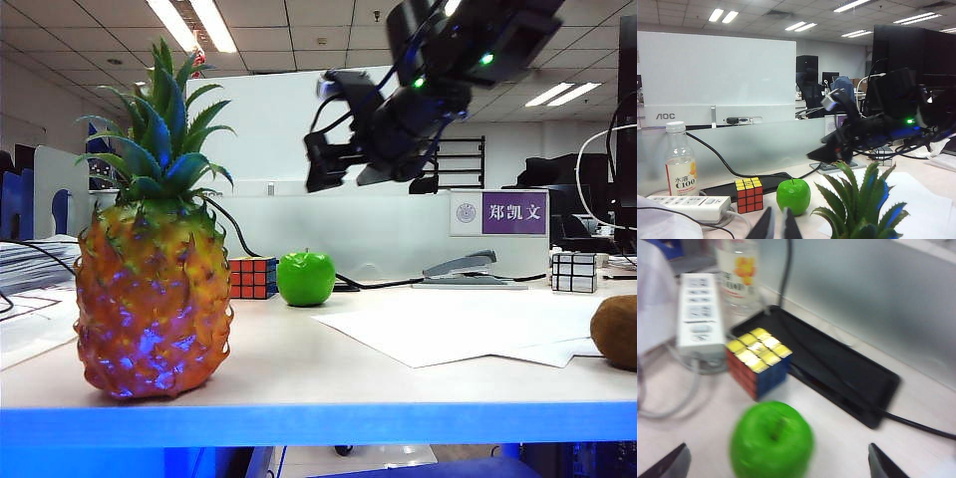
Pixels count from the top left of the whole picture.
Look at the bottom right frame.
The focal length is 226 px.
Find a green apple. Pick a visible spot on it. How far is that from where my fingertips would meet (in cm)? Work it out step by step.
Where the fingertips would meet: pixel (777, 446), depth ≈ 9.6 cm
Green apple: pixel (772, 440), depth ≈ 19.3 cm
Forward = object depth - fingertip depth = 19.3 - 9.6 = 9.7 cm
Right of the fingertips ≈ -1.4 cm
Down from the fingertips ≈ 3.4 cm
Total distance = √(forward² + right² + down²) = √(9.7² + (-1.4)² + 3.4²) = 10.4 cm
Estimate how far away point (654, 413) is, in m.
0.258
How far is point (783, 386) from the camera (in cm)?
31.2
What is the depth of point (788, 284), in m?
0.445
